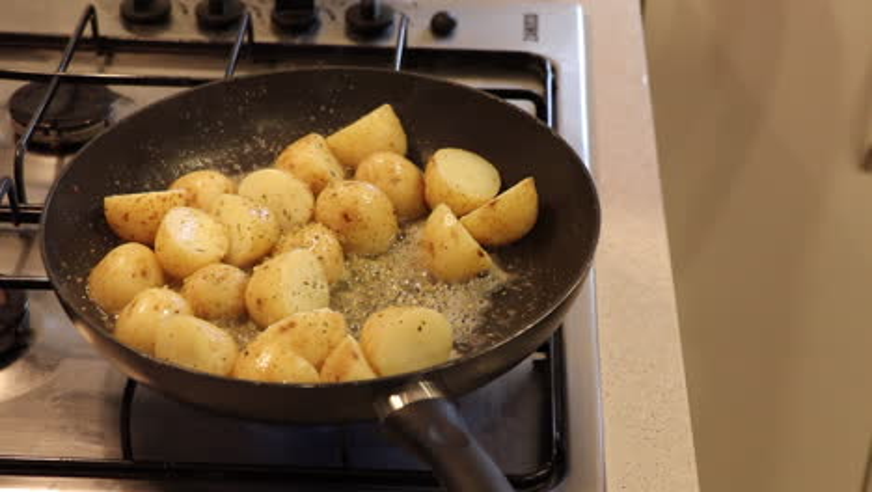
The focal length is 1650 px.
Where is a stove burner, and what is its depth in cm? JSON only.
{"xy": [62, 114], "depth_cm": 111.3}
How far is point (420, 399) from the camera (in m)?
0.774
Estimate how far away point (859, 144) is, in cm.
143.0
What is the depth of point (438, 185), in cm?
98.8
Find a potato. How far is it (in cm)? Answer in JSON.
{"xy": [306, 334], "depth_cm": 85.3}
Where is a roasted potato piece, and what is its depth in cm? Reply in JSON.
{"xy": [405, 340], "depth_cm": 84.0}
